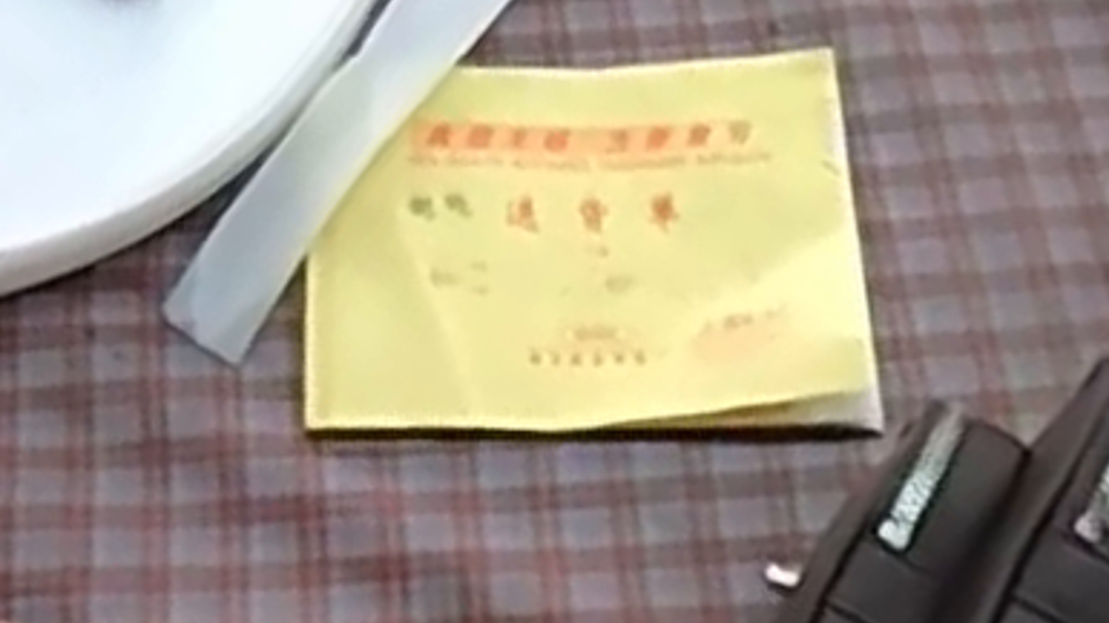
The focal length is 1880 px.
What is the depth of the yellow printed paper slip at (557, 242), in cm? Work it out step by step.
Endpoints: (305, 260), (862, 252)
Physical span ≈ 17.9 cm
Apparent span = √((862 − 305)² + (260 − 252)²) = 557 px
Depth = focal length × physical span / apparent span = 1880 × 17.9 / 557 = 60.4 cm
